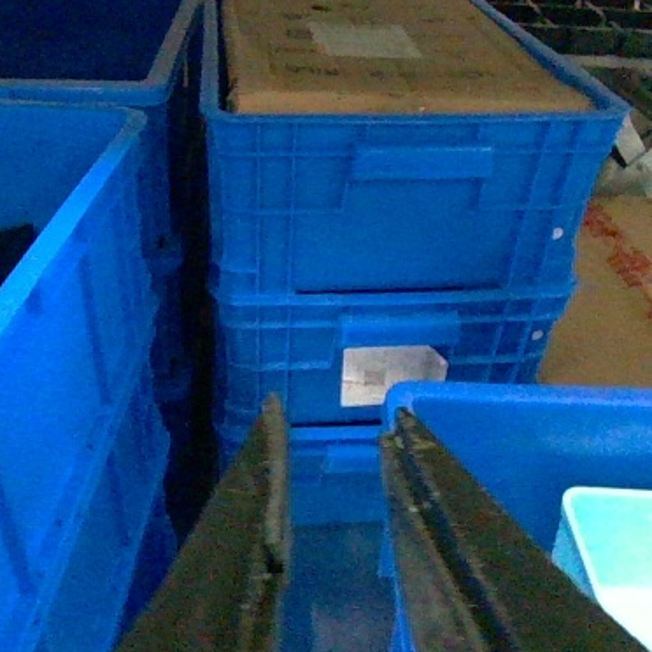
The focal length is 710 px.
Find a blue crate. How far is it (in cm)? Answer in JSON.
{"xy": [326, 202], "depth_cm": 54.3}
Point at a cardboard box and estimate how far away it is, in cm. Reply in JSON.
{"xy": [311, 46], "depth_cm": 66.1}
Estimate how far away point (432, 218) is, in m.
0.557
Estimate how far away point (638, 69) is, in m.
1.103
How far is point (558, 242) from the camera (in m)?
0.585
